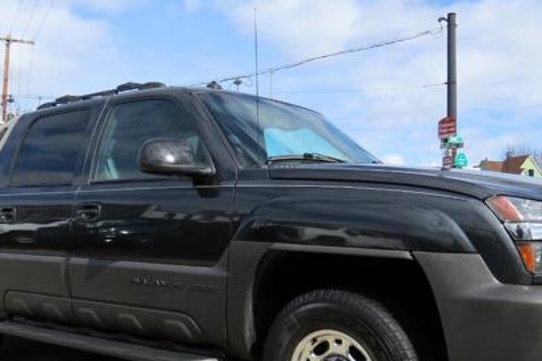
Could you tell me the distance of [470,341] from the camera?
9.63 feet

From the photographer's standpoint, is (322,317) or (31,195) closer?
(322,317)

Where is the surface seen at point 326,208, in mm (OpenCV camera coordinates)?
(262, 132, 3323)

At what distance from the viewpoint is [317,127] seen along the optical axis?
4.72m

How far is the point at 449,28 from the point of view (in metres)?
16.3

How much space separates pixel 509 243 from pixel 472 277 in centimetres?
21

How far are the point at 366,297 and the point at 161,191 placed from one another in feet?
4.47

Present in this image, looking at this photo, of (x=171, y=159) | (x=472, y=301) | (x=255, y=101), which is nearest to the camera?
(x=472, y=301)

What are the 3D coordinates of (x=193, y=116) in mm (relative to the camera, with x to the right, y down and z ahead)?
(-447, -368, 4108)

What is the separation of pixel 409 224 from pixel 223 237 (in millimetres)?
1035

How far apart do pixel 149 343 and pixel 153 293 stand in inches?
14.5

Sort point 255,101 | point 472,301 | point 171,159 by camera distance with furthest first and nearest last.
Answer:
1. point 255,101
2. point 171,159
3. point 472,301

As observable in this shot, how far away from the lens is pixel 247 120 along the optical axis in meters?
4.18

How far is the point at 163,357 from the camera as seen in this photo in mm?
3825

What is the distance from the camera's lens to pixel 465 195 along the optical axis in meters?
3.05

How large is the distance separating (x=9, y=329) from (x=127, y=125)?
171 cm

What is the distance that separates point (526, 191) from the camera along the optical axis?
10.3ft

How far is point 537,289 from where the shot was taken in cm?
290

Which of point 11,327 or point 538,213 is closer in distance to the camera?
point 538,213

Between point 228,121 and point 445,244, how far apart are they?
157cm

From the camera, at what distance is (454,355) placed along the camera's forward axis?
298 cm

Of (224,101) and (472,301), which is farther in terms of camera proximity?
(224,101)

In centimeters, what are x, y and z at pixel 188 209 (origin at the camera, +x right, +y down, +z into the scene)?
(-45, 16, 383)
